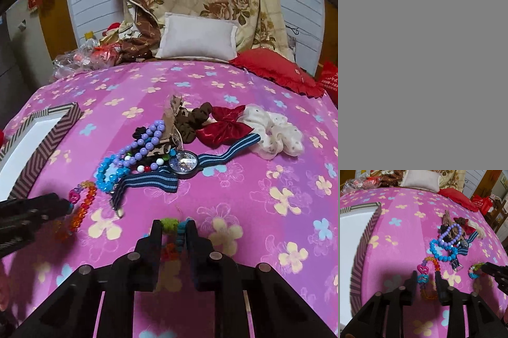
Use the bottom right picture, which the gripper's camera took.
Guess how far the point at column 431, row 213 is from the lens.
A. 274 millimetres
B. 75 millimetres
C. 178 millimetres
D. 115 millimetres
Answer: A
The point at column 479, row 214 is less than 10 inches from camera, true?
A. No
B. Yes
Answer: A
